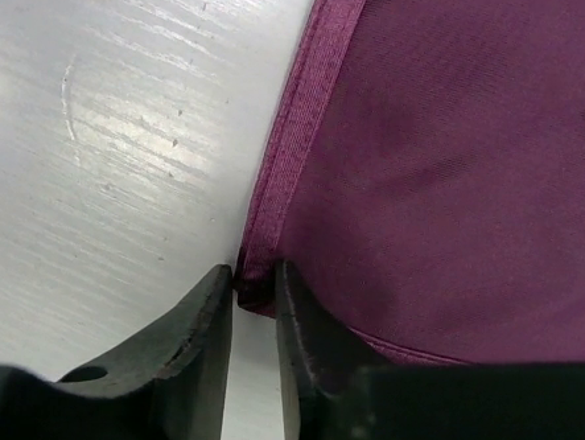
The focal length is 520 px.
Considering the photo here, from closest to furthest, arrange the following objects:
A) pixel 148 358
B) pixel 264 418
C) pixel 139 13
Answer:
pixel 148 358, pixel 139 13, pixel 264 418

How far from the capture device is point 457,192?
14.1 cm

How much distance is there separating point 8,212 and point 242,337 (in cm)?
7.7

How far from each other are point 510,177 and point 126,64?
10.4 cm

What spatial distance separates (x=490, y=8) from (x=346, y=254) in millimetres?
72

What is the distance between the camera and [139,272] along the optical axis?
152 mm

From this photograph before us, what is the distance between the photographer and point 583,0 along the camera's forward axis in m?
0.124

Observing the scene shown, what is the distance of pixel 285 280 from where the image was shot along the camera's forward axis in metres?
0.128

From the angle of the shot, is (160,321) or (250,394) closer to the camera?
(160,321)

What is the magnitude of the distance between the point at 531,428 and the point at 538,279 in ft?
0.424

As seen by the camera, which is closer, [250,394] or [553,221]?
[553,221]

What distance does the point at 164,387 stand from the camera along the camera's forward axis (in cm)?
6.6

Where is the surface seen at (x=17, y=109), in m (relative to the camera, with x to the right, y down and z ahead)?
(-0.073, -0.029, 0.135)

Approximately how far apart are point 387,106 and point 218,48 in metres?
0.045

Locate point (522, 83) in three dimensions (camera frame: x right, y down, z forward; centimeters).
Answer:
(5.7, -3.4, 13.1)

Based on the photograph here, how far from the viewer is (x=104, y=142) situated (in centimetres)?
13.8

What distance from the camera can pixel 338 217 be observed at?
0.471 ft

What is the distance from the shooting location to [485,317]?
0.154 metres

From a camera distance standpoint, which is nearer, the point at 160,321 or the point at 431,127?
the point at 160,321

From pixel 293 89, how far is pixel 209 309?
6.0 cm

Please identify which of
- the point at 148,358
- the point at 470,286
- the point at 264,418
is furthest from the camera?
the point at 264,418

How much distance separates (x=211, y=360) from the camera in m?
0.092

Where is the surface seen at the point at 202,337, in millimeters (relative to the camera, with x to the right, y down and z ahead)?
(-16, 21, 93)
